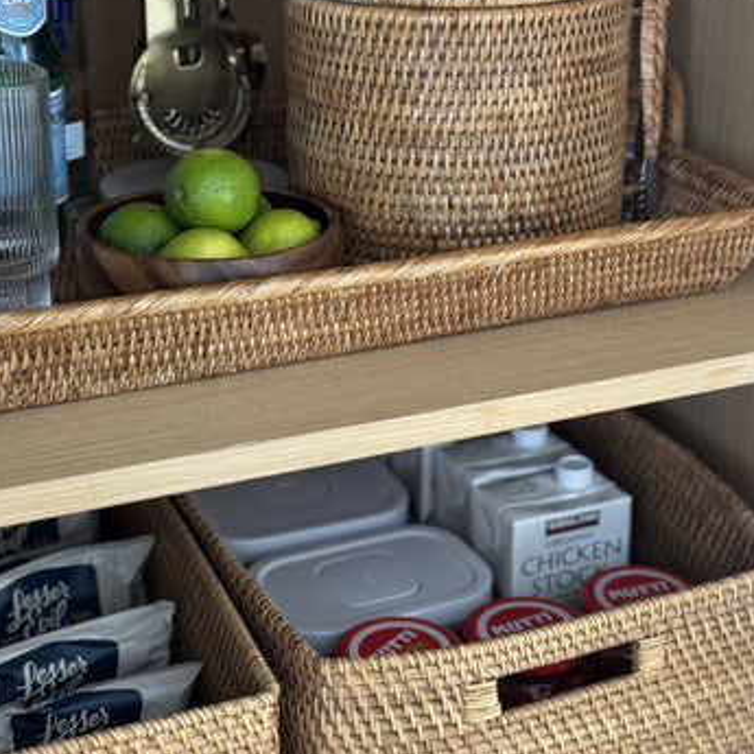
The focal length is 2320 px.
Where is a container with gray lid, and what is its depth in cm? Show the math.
Pixel: (374, 582)
Endpoints: (265, 591), (488, 571)
Apparent span = √((488 - 265)² + (591 - 571)²) = 224 px
Actual span ≈ 13.5 cm
Distance = focal length × actual span / apparent span = 2320 × 13.5 / 224 = 139.8 cm
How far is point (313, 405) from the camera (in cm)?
119.9
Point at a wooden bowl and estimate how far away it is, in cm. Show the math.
Pixel: (195, 272)
Endpoints: (79, 263), (339, 241)
Apparent span = √((339 - 79)² + (263 - 241)²) = 261 px
Actual span ≈ 14.0 cm
Distance = focal length × actual span / apparent span = 2320 × 14.0 / 261 = 124.4 cm
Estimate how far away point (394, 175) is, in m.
1.30
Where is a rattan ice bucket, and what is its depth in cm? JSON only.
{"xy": [460, 51], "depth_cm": 126.7}
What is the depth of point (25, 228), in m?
1.22
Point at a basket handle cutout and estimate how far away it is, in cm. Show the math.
Pixel: (562, 682)
Endpoints: (464, 707), (665, 650)
Apparent span = √((665 - 464)² + (707 - 650)²) = 209 px
Actual span ≈ 12.3 cm
Distance = focal length × actual span / apparent span = 2320 × 12.3 / 209 = 136.5 cm
